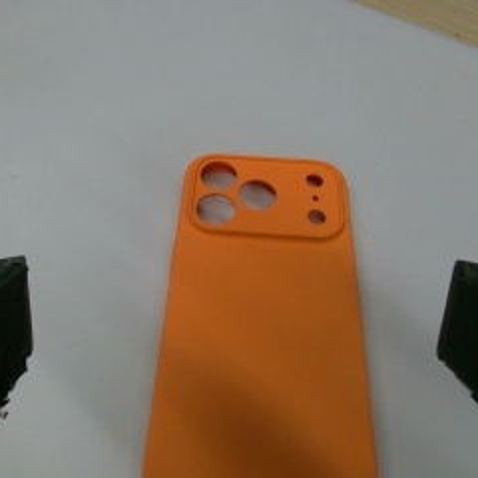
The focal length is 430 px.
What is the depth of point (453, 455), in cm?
14.5
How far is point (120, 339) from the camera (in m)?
0.173
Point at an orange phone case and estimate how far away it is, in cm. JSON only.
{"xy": [261, 329], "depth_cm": 16.2}
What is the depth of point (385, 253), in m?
0.187
